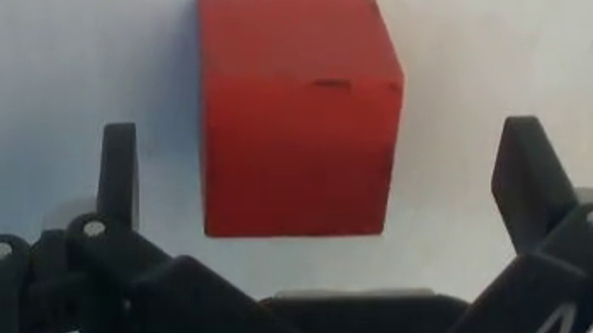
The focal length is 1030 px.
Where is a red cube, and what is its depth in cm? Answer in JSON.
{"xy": [298, 104], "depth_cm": 25.1}
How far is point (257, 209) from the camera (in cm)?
27.1
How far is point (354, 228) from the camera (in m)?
0.276
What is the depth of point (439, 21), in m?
0.295
